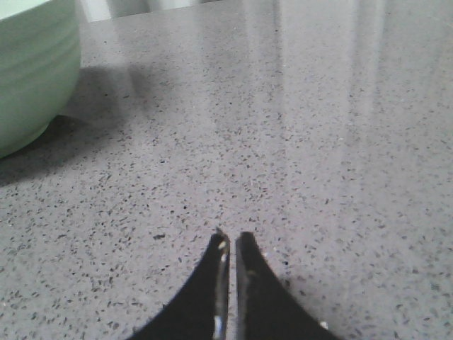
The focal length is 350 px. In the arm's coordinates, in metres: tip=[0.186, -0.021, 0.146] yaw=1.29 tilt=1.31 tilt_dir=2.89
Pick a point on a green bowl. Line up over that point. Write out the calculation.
Green bowl: at (39, 44)
Where the gripper would land: (245, 319)
Error right in the picture ≈ -0.106 m
Error up in the picture ≈ 0.140 m
Picture right, in the arm's axes = (cos(yaw), sin(yaw)) = (cos(1.29), sin(1.29)) = (0.277, 0.961)
Picture up, in the arm's axes = (-sin(yaw), cos(yaw)) = (-0.961, 0.277)
Move = error right × picture right + error up × picture up = -0.106 × (0.277, 0.961) + 0.140 × (-0.961, 0.277) = (-0.164, -0.063) m
Goal = tip + move = (0.186, -0.021) + (-0.164, -0.063) = (0.022, -0.084) m
Distance to move = √((-0.164)² + (-0.063)²) = 0.176 m
Lined up to begin with (within 0.02 m)? 0.176 ≥ 0.02, so no
